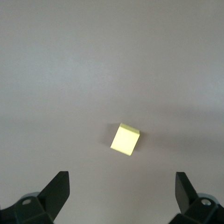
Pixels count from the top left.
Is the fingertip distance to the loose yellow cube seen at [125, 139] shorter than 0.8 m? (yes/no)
Yes
